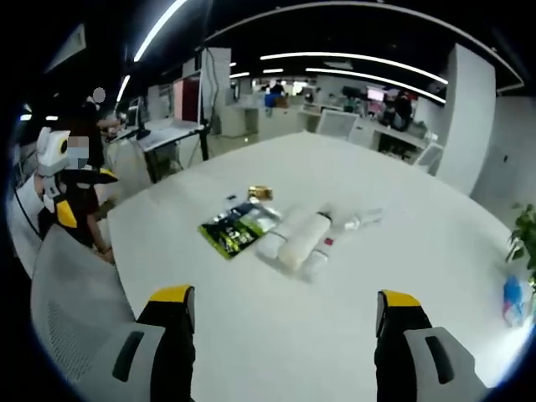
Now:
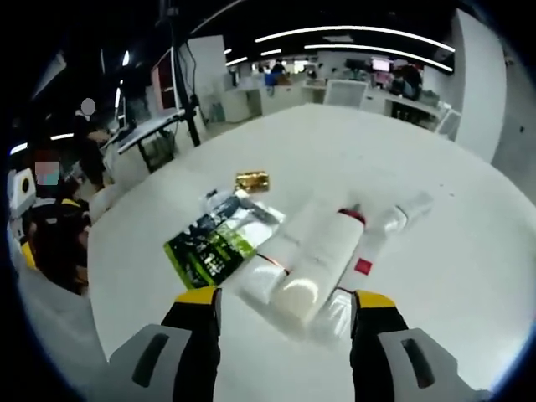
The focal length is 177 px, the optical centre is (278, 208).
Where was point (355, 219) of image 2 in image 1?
[326, 218]
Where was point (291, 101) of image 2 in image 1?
[287, 124]
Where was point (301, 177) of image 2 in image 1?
[294, 193]
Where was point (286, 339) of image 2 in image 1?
[285, 280]
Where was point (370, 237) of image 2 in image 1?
[334, 228]
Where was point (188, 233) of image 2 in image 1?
[217, 220]
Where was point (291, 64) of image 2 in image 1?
[290, 85]
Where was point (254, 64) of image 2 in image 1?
[254, 80]
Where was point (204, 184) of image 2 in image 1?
[222, 190]
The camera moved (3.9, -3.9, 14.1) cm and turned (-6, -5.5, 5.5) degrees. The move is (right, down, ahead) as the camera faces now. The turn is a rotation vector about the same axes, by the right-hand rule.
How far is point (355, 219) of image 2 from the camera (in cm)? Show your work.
Same point in image 1: (326, 218)
Lens distortion: too large to triangulate
Depth by eye ≈ 18.3 cm
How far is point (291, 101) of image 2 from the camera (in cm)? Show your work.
Same point in image 1: (287, 124)
Lens distortion: too large to triangulate
Depth by eye ≈ 224.2 cm
